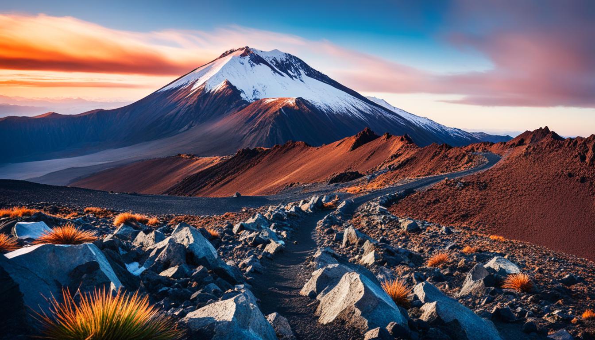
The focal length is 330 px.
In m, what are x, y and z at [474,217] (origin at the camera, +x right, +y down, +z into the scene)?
(10.67, 2.86, 20.09)

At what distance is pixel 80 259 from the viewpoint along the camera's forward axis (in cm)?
492

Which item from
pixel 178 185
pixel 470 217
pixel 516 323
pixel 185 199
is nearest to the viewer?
pixel 516 323

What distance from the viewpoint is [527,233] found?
1730 centimetres

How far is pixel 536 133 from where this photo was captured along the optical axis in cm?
7069

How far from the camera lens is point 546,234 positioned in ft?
54.9

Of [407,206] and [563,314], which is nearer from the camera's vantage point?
[563,314]

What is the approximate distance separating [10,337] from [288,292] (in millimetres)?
5362

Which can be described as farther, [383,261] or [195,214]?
[195,214]

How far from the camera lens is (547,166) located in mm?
22891

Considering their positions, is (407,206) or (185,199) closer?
(407,206)

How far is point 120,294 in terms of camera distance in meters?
4.90

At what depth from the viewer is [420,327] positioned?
553cm

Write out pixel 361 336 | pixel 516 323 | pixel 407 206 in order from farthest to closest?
pixel 407 206 → pixel 516 323 → pixel 361 336

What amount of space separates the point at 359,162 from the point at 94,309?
2021 inches

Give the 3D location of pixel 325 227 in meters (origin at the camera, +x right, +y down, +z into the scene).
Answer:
(1.56, 3.21, 18.55)

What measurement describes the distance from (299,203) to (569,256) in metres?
19.1

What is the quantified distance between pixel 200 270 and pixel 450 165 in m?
36.2

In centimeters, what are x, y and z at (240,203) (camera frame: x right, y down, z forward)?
(-543, 323, 3188)

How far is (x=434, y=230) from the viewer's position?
16.5 m

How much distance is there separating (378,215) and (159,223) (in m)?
12.9

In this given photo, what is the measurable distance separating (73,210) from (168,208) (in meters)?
6.80

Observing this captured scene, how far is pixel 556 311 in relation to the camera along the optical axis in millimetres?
7176
